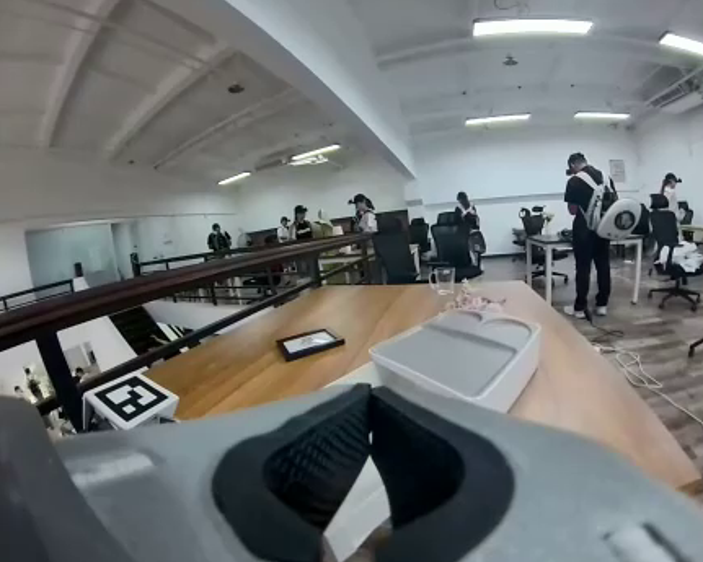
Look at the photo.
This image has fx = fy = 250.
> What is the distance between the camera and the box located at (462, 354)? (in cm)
35 cm from the camera.
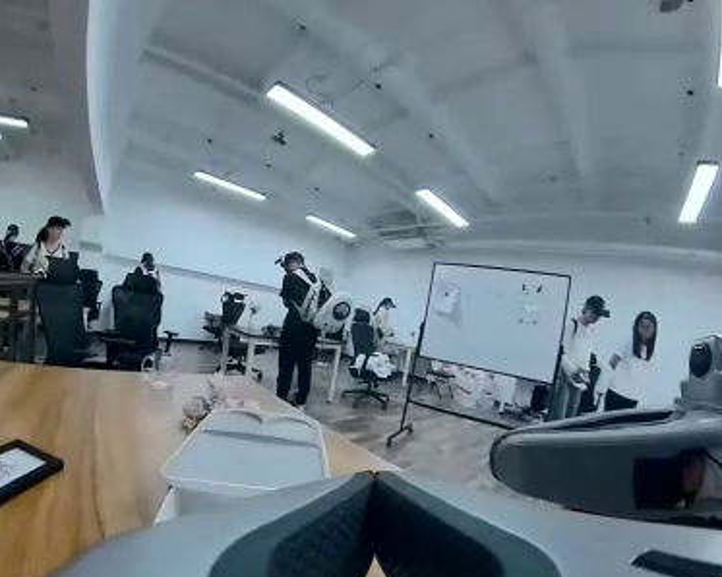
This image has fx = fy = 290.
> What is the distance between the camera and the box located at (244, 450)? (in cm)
36 cm from the camera.
